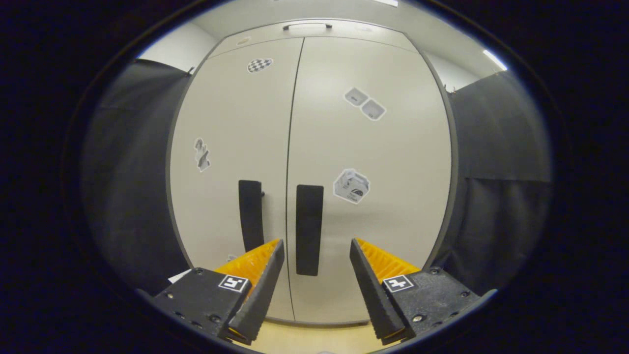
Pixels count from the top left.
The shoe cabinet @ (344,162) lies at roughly 20.0 centimeters from the camera.
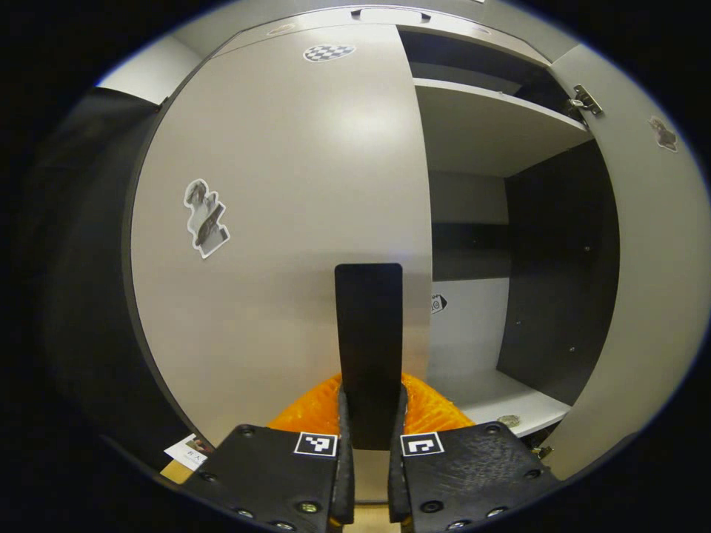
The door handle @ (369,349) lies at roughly 11.0 centimeters from the camera.
